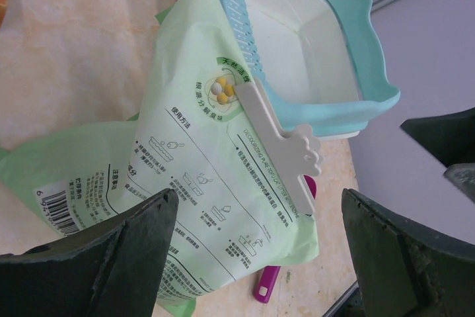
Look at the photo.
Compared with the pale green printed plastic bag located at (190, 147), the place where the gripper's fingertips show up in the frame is lower.
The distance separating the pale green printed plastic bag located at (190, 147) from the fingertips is 3.6 inches.
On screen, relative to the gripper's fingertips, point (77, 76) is higher.
